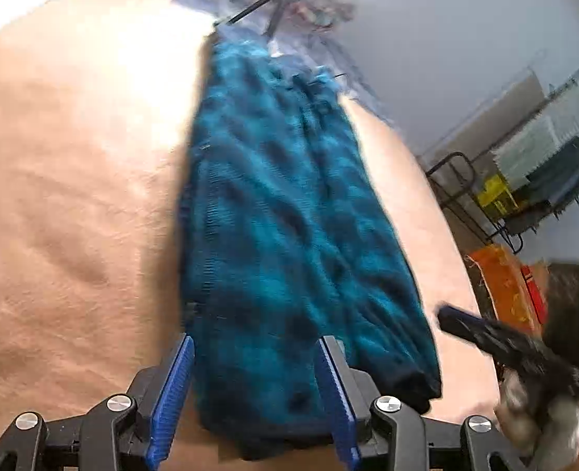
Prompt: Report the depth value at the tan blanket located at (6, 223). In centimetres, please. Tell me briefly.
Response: 16.1 cm from the camera.

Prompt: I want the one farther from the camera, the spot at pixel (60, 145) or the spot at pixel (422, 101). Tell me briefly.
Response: The spot at pixel (422, 101) is further away.

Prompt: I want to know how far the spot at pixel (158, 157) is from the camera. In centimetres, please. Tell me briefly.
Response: 28.5 cm from the camera.

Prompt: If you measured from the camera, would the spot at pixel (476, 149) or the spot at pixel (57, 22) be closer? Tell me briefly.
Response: The spot at pixel (57, 22) is closer to the camera.

